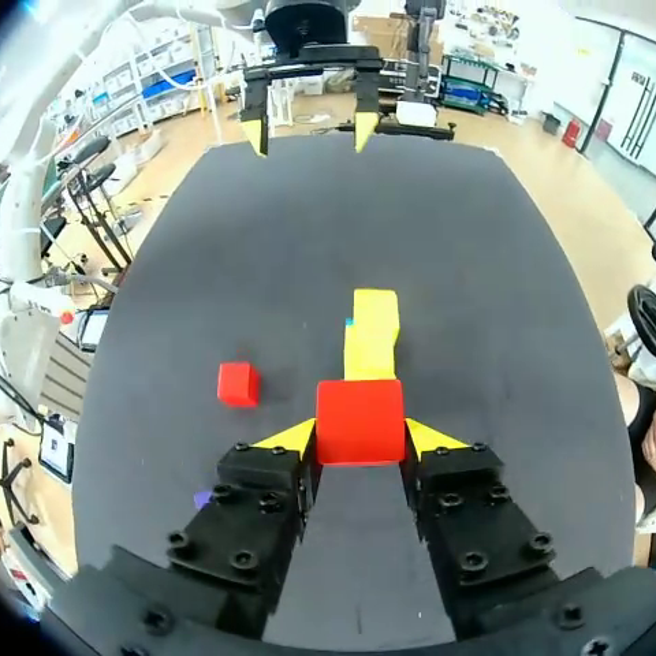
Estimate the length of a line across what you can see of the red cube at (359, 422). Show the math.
Real span: about 3.1 cm
Edges: (316, 423), (404, 421)
Span in the image = sqrt((404 - 316)^2 + (423 - 421)^2) = 88 px
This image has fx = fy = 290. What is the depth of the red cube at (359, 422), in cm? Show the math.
Depth = focal length * real span / span in the image = 290 * 3.1 / 88 = 10.2 cm
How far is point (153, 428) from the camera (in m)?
0.21
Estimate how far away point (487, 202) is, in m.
0.43
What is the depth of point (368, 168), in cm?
45.2
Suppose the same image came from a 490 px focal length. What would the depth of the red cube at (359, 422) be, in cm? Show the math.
Depth = focal length * real span / span in the image = 490 * 3.1 / 88 = 17.3 cm
